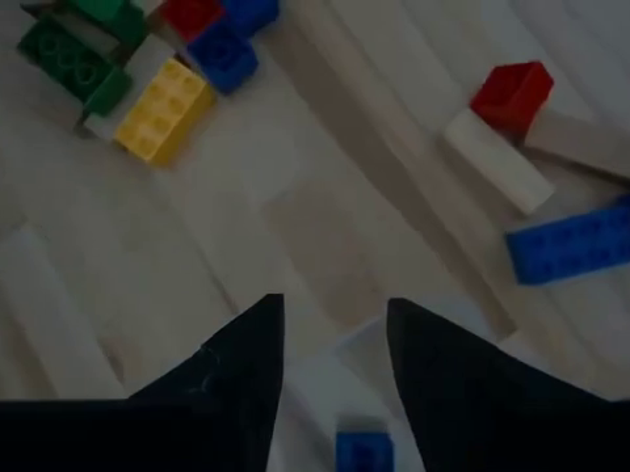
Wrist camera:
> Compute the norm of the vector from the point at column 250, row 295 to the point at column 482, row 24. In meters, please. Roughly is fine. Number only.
0.23
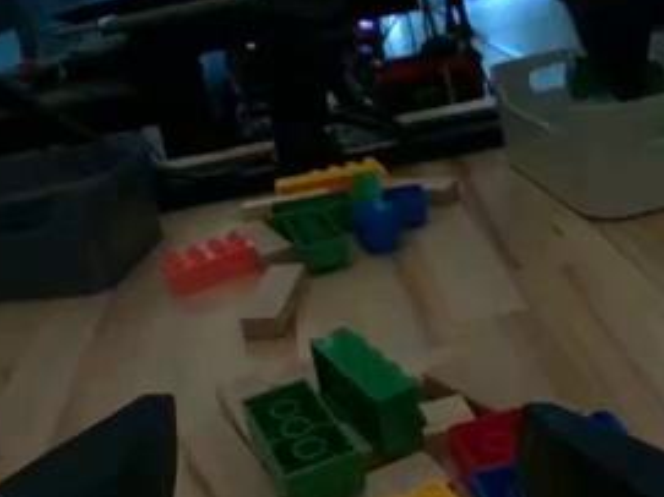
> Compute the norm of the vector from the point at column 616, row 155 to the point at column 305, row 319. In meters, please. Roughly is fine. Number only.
0.23
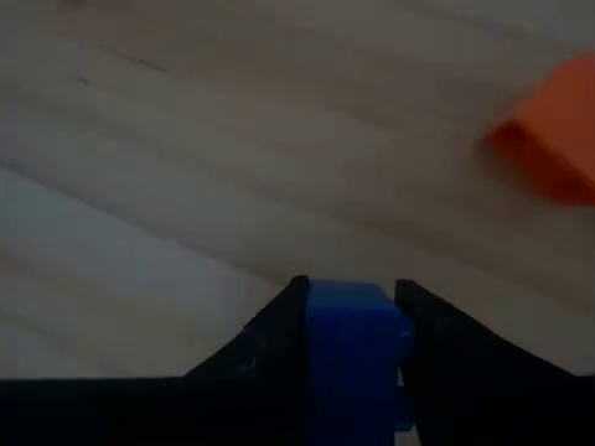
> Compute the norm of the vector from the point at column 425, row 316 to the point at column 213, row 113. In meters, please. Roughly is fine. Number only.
0.10
